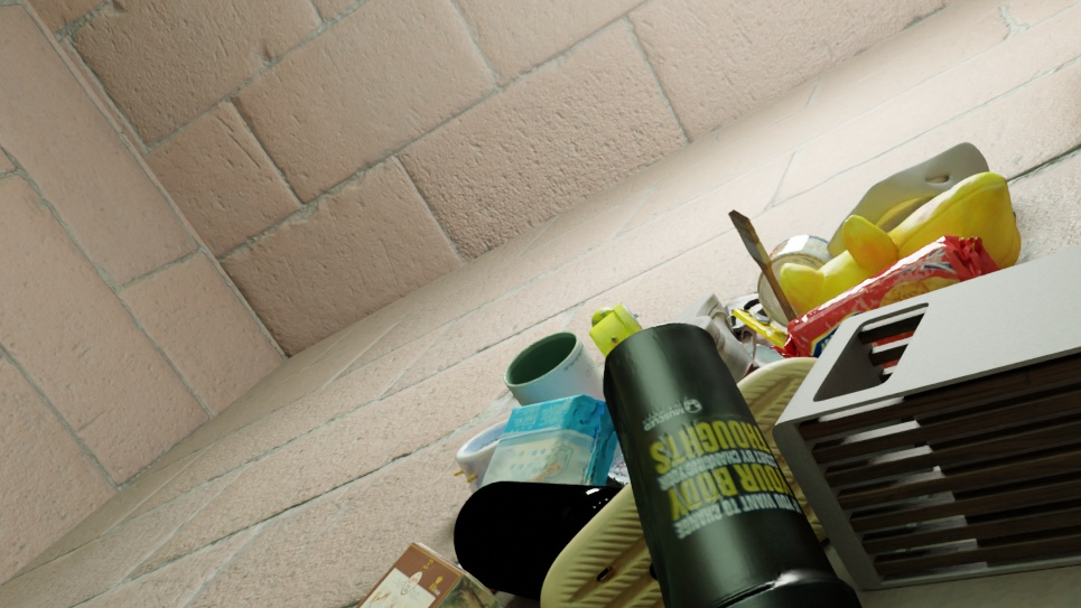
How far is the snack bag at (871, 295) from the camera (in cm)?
77.1
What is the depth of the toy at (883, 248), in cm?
84.4
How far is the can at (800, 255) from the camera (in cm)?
98.0
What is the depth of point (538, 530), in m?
0.686
